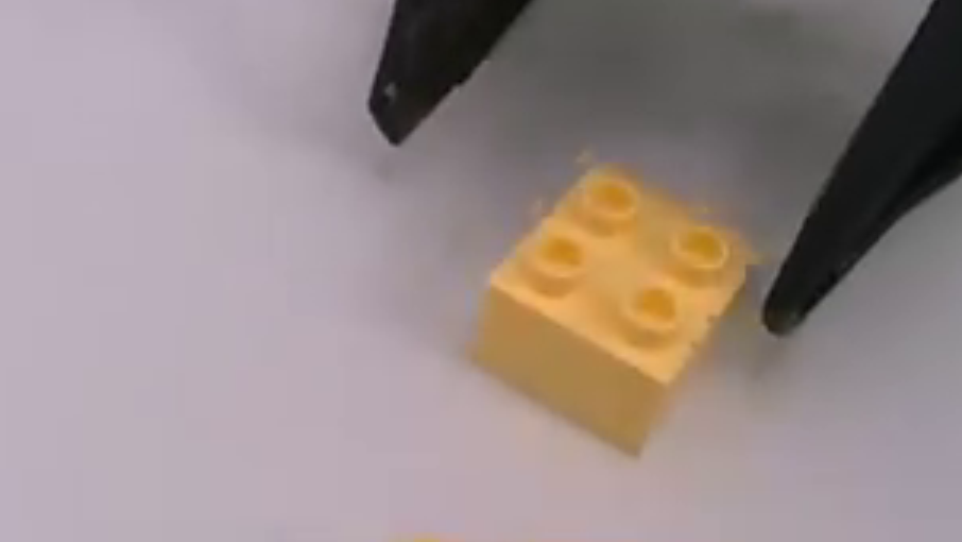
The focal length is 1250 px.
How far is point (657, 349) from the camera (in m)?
0.184
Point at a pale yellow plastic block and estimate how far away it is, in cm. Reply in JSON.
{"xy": [603, 304], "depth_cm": 18.8}
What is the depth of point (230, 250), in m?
0.214
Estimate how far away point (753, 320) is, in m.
0.217
